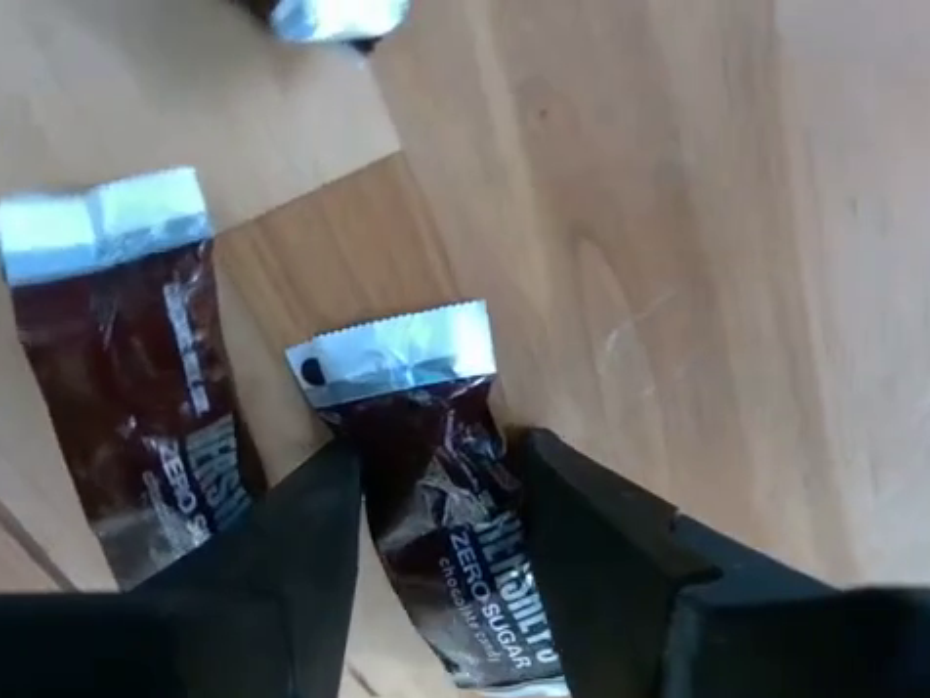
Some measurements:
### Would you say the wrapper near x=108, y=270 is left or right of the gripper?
left

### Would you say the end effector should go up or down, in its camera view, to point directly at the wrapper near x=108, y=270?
up

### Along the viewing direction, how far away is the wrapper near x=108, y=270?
about 8.6 centimeters

